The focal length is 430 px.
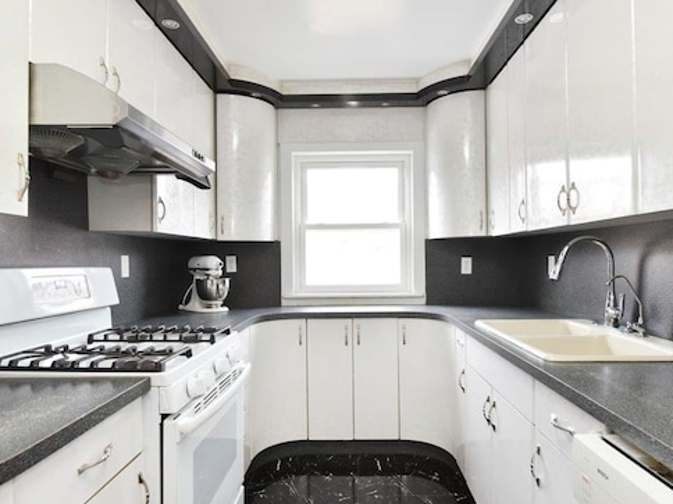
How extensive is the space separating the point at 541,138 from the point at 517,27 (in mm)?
563

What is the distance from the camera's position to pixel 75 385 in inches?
42.9

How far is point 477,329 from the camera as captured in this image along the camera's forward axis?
1.87 meters

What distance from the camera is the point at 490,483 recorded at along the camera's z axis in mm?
1682

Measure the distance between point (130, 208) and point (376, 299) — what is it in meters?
1.70

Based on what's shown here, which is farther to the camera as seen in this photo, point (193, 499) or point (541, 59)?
point (541, 59)

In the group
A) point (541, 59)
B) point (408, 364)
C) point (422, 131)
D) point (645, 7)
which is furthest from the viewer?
point (422, 131)

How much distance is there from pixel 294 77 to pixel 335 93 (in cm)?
30

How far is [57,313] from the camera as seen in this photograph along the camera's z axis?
5.08 ft

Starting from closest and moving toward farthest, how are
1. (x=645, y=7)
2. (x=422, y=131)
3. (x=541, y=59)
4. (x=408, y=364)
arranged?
1. (x=645, y=7)
2. (x=541, y=59)
3. (x=408, y=364)
4. (x=422, y=131)

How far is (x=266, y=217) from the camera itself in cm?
286

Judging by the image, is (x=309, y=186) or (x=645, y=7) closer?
(x=645, y=7)

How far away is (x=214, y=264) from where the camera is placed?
8.65 ft

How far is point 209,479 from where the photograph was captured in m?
1.45

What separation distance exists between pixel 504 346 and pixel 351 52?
189 cm

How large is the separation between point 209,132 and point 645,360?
2446mm

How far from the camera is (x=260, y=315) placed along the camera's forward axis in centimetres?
252

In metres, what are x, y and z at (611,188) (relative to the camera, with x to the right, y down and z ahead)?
(0.88, -0.20, 1.37)

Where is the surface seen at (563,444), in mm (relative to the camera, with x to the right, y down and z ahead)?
(566, 481, 1040)

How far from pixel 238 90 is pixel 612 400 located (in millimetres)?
2595

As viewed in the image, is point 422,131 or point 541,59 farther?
point 422,131

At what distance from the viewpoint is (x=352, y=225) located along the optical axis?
313 cm

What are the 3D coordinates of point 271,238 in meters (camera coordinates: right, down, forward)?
(-0.43, -0.09, 2.92)
